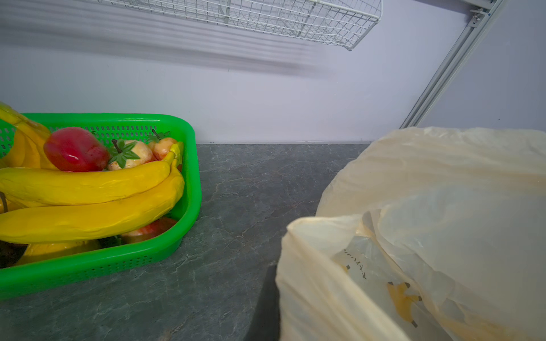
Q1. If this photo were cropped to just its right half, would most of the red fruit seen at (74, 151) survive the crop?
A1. no

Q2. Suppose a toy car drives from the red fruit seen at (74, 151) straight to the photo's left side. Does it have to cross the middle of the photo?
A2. no

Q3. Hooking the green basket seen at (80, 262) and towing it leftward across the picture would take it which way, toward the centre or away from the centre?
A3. away from the centre

